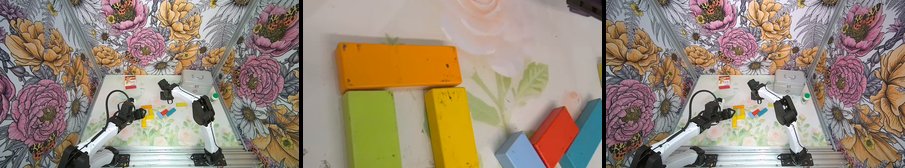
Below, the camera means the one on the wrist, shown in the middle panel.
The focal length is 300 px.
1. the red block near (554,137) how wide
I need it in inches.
~1.4 in
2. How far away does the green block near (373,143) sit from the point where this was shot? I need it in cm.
~18.2 cm
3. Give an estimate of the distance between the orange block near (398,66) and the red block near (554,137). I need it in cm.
~15.5 cm
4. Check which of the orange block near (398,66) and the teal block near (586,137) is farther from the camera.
the teal block
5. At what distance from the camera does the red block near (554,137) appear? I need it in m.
~0.274 m
